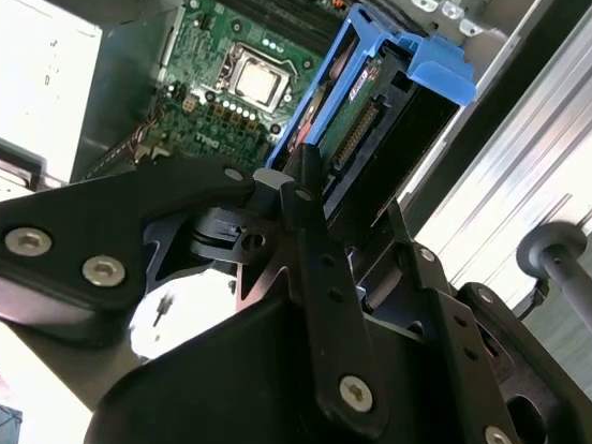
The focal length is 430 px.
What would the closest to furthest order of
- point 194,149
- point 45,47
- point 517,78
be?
point 517,78
point 45,47
point 194,149

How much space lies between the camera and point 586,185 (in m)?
0.46

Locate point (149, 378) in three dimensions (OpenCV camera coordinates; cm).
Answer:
(-2.1, 2.2, 6.2)

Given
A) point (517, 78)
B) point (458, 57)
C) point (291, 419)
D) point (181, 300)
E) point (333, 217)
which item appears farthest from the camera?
point (181, 300)

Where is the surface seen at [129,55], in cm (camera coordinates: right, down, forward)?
(-13.4, -13.4, 34.2)

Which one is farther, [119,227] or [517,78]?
[517,78]

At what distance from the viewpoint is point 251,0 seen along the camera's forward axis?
1.252 feet

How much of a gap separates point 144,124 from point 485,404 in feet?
1.48

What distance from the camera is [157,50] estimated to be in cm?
40.3

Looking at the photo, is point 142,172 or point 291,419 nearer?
point 291,419

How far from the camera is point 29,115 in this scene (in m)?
0.31

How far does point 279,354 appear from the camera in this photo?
0.07 metres

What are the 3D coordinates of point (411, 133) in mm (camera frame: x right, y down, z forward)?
(34, -26, 125)

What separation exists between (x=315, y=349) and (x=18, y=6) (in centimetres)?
31.6

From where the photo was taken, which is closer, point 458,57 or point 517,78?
point 458,57

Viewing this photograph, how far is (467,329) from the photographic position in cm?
9.2

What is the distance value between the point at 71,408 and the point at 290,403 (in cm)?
3.2

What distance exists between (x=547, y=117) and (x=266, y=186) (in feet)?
1.39

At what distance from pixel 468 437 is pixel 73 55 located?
31.8 centimetres

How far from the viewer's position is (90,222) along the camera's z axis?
77 millimetres

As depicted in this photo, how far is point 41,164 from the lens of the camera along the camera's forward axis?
0.33 metres

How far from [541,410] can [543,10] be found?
236mm

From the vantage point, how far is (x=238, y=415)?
62mm
